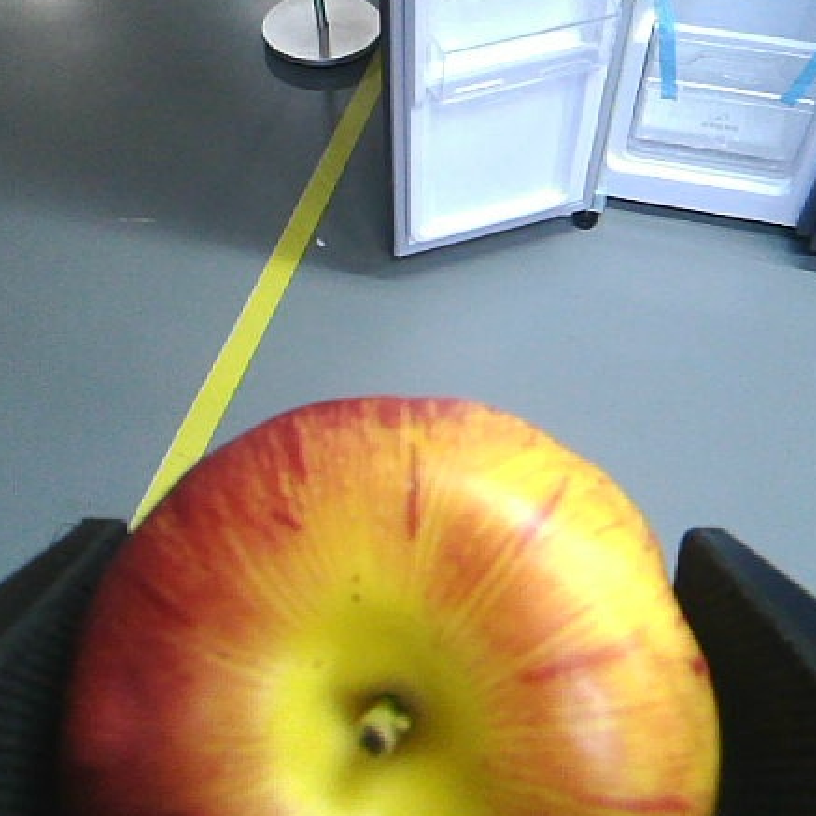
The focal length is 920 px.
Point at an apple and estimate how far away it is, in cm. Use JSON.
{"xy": [393, 635], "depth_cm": 9.4}
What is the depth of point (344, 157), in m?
1.86
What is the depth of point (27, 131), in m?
1.94
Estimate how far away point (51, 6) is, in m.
2.25
